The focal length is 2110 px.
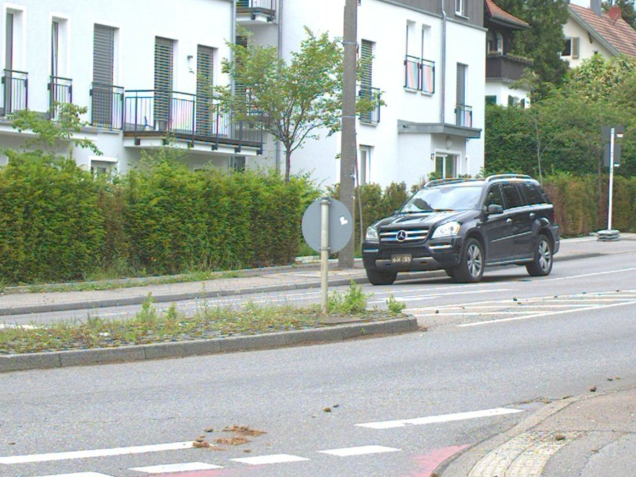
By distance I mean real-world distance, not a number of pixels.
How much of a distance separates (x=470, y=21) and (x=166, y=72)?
19.1 m

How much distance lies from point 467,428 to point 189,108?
38.2 metres

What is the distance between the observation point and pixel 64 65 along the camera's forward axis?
45991mm

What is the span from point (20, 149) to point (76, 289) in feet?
16.6

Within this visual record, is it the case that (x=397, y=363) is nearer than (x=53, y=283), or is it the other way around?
(x=397, y=363)

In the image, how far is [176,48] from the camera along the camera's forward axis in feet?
167

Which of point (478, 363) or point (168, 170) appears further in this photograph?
point (168, 170)

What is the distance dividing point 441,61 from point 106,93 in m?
19.4

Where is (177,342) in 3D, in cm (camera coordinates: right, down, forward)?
(-125, 92, 1875)

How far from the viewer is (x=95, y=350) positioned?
705 inches

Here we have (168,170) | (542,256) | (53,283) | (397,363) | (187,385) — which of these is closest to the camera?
(187,385)

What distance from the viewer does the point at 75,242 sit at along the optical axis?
34.2 meters

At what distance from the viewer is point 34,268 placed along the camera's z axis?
33.4 meters

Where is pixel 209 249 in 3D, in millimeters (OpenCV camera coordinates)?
(-1920, 188, 37291)

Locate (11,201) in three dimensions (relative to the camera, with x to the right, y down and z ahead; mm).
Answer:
(-4800, -569, 33147)

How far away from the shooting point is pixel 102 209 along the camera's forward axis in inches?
1366

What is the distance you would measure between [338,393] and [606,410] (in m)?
2.56

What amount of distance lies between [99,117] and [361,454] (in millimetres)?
35328

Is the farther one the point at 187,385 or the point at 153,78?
the point at 153,78

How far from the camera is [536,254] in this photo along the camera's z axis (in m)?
37.3

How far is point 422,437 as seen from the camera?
13.3 m

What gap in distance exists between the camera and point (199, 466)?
11835 millimetres

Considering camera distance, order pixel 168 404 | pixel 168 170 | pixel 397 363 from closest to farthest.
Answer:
pixel 168 404
pixel 397 363
pixel 168 170
